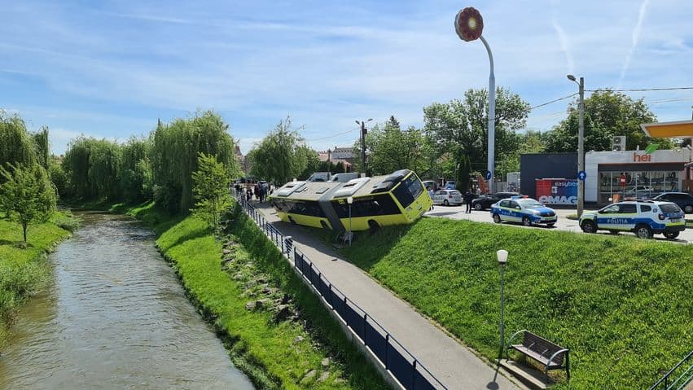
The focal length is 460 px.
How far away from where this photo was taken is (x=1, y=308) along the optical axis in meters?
18.0

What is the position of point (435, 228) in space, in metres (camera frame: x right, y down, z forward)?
(4.16, 1.57, 21.41)

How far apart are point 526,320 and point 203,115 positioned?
114 ft

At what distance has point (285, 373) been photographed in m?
13.9

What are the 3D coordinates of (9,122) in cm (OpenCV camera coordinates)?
(-2430, -522, 3291)

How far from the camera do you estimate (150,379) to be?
14398 mm

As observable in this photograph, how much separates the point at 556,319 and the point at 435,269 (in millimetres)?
6033

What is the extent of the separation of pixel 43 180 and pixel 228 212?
12933mm

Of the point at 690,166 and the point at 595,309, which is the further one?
the point at 690,166

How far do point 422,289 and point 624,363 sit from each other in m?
7.52

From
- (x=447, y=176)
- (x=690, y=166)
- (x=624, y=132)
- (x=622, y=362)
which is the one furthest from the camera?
(x=447, y=176)

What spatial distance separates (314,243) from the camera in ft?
85.8

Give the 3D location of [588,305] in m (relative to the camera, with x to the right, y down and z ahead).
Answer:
(6.47, 2.96, 12.21)

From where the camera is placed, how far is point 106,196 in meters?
61.9

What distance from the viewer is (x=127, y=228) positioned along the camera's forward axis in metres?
43.6

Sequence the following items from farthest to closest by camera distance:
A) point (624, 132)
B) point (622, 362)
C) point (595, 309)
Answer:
point (624, 132) > point (595, 309) > point (622, 362)

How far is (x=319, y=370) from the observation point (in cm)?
1345

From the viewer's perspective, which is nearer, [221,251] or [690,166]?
[221,251]

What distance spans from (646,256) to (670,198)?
21.8m

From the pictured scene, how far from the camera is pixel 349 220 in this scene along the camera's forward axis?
2431 centimetres

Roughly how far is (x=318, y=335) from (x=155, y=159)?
34805 mm

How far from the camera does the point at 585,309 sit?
1212cm
